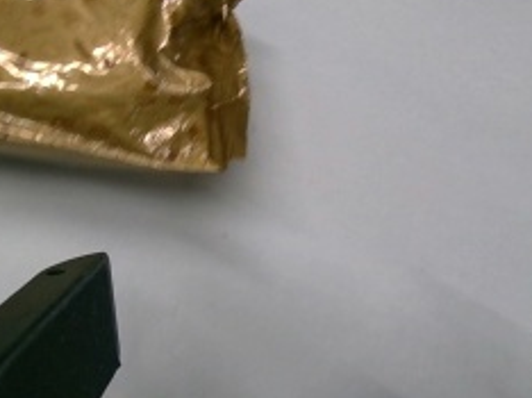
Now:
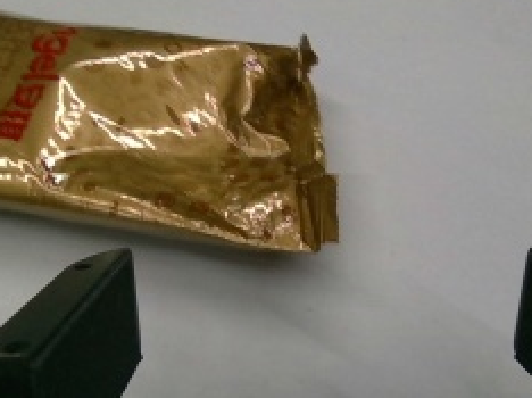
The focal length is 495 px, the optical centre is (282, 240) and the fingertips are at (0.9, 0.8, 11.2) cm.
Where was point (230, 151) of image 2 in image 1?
[147, 88]
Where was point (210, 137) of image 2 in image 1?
[124, 74]
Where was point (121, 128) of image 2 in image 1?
[22, 63]
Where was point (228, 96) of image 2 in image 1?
[144, 30]
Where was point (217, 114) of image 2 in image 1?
[132, 50]
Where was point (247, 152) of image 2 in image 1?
[165, 89]
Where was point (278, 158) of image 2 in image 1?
[199, 94]
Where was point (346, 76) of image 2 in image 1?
[276, 17]
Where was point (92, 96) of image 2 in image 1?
out of view
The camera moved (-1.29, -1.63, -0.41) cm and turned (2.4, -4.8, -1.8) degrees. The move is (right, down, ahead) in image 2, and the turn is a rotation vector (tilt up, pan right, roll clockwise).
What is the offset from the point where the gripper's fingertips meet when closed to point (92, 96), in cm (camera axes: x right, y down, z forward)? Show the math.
Same point in image 1: out of view, so can't triangulate
Depth by eye ≈ 15.4 cm
Right of the camera = (x − centre x) × depth ÷ focal length = (92 − 282) × 15.4 ÷ 495 = -5.9 cm
Down from the camera = (y − centre y) × depth ÷ focal length = (96 − 240) × 15.4 ÷ 495 = -4.5 cm
Offset = (right, down, depth) − fingertips = (-5.9, -4.5, 15.4) − (0.9, 0.8, 11.2) = (-6.8, -5.3, 4.2) cm
Is that point where the fingertips would close? no
